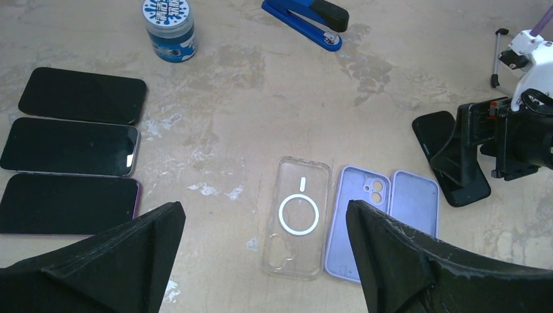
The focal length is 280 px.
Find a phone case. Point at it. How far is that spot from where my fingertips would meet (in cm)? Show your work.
Where the fingertips would meet: at (265, 206), depth ~ 14.8 cm
Phone case: at (296, 229), depth ~ 36.9 cm
Ahead = object depth - fingertip depth = 36.9 - 14.8 = 22.1 cm
Right of the fingertips ~ 2.8 cm
Down from the fingertips ~ 6.8 cm
Straight-line distance = sqrt(ahead**2 + right**2 + down**2) = sqrt(22.1**2 + 2.8**2 + 6.8**2) = 23.3 cm
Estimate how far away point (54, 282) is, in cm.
6.2
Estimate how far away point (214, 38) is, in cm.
44.4
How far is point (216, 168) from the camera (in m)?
0.38
